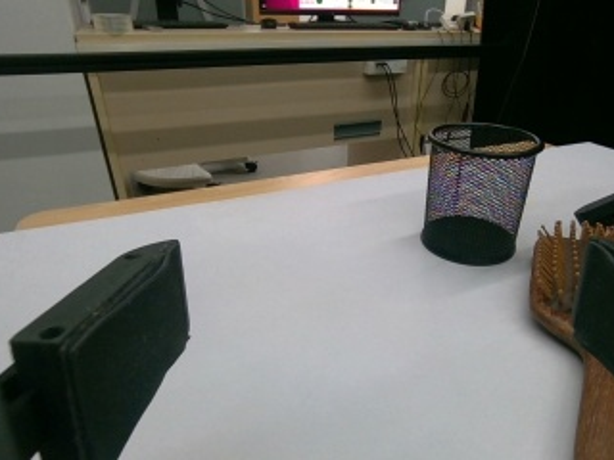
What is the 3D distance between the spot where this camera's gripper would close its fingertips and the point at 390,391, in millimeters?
142

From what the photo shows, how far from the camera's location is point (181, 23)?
1.51m

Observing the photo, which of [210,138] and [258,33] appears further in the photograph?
[210,138]

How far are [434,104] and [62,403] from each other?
5.979ft

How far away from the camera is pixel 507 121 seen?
1398 millimetres

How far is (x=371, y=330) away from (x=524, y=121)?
1.33 meters

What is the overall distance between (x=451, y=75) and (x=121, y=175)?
1314mm

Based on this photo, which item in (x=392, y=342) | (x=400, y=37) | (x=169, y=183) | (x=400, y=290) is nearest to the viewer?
(x=392, y=342)

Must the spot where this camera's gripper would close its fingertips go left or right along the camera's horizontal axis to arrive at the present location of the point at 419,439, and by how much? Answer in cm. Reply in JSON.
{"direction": "right", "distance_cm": 3.6}

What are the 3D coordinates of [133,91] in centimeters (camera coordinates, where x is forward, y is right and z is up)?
(129.8, -52.6, 42.4)

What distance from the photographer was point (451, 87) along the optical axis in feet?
5.57

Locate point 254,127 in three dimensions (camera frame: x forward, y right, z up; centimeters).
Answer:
(150.0, -18.5, 36.7)

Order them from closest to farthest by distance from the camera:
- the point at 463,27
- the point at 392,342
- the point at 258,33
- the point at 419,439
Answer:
1. the point at 419,439
2. the point at 392,342
3. the point at 258,33
4. the point at 463,27

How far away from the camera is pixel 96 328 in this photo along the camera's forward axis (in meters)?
0.06

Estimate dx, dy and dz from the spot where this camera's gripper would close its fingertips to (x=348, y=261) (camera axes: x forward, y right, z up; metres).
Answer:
(0.232, 0.017, -0.020)

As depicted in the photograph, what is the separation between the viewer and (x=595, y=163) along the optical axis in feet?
1.82

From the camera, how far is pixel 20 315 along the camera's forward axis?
291 mm

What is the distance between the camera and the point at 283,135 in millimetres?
1553

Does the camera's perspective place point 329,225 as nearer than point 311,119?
Yes

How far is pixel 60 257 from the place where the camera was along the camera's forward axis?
35.8 cm

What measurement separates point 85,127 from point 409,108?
116.5 cm

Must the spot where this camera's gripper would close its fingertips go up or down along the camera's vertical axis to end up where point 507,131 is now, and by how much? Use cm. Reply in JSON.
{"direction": "up", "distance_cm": 9.1}

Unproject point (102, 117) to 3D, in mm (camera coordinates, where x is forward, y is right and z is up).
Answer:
(1300, -618, 342)

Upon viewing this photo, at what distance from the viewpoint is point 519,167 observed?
11.73 inches

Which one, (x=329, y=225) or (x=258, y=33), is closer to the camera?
(x=329, y=225)

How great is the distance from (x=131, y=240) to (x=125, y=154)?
110.9 centimetres

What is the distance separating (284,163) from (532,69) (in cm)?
128.4
